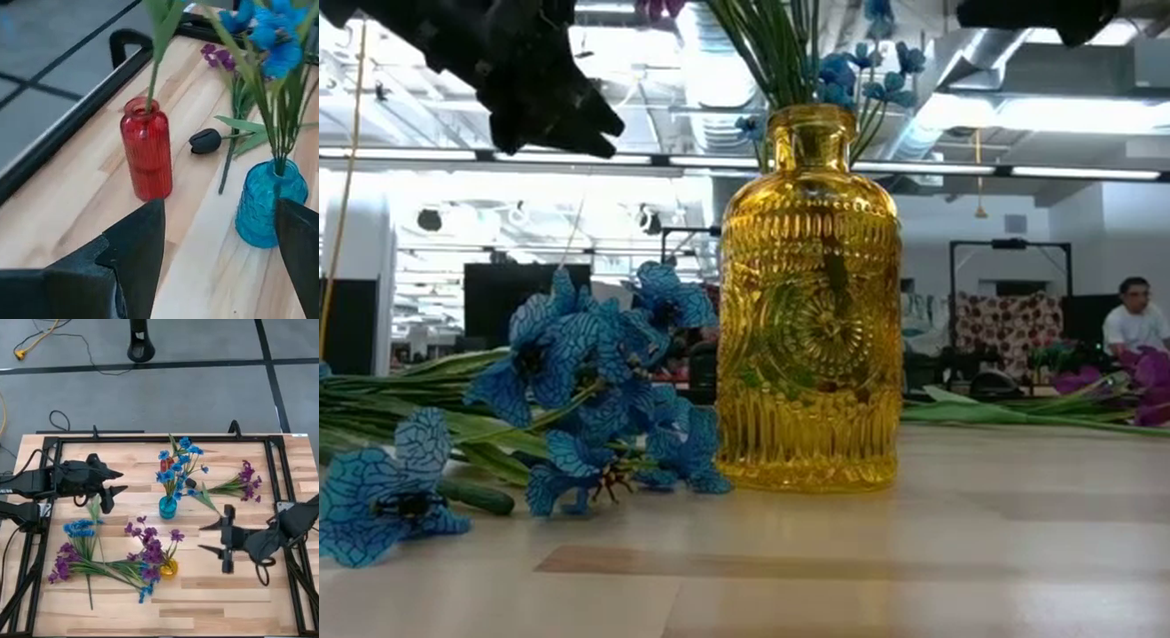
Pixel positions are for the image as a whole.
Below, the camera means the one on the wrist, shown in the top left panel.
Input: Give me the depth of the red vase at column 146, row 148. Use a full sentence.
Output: From the viewpoint of this photo, the red vase at column 146, row 148 is 30.4 centimeters away.
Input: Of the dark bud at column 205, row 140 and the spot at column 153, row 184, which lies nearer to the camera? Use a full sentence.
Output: Of the dark bud at column 205, row 140 and the spot at column 153, row 184, nearest the camera position is the spot at column 153, row 184.
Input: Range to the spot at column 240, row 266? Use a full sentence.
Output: The camera sees the spot at column 240, row 266 at a depth of 30.7 centimeters.
